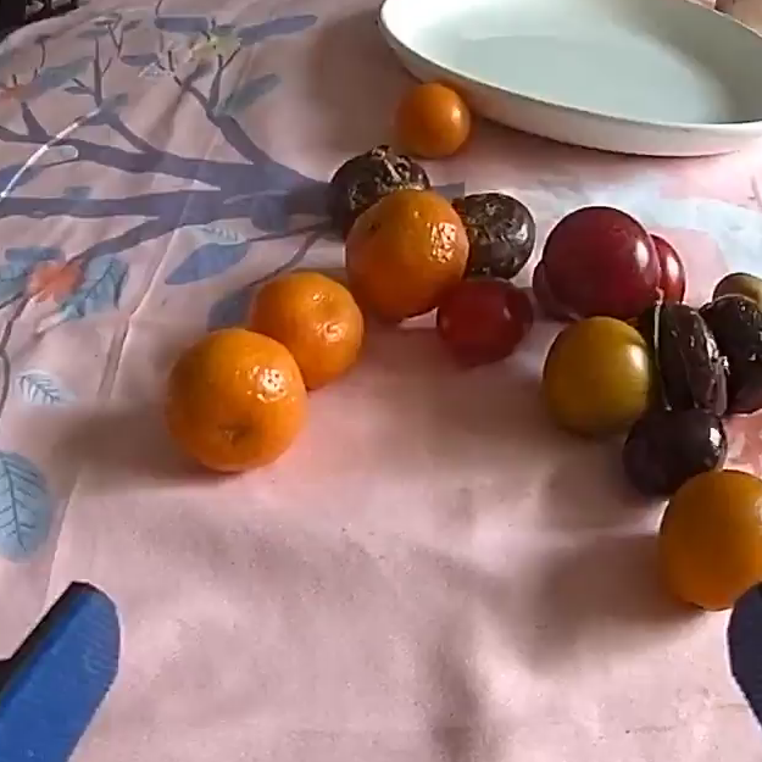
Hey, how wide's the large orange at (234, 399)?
4.0 cm.

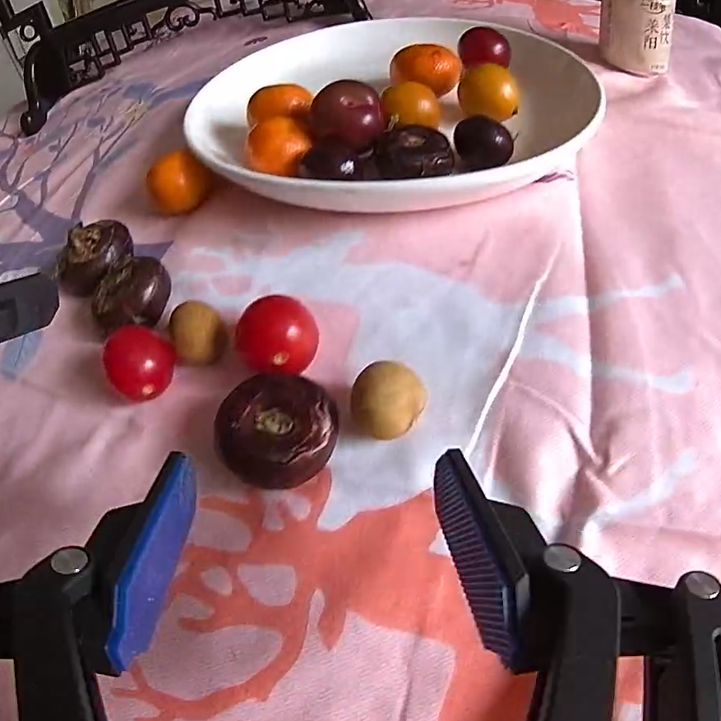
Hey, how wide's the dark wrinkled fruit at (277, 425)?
3.9 cm.

